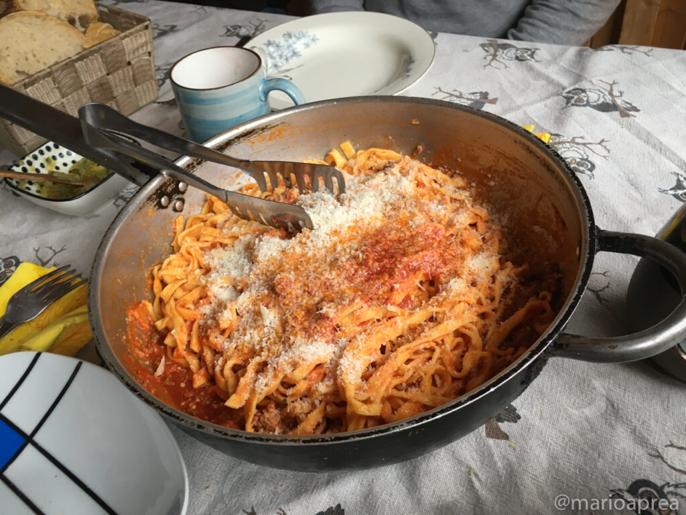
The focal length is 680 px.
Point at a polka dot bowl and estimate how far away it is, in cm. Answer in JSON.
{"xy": [61, 163], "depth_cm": 63.1}
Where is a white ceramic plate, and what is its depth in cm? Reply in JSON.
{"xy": [345, 55], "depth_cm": 75.7}
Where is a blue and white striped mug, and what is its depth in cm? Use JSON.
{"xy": [223, 89], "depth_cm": 57.7}
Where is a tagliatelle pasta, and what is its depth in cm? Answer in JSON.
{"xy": [341, 305], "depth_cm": 47.8}
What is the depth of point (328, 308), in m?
0.476
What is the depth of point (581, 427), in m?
0.451
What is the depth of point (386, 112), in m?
0.584
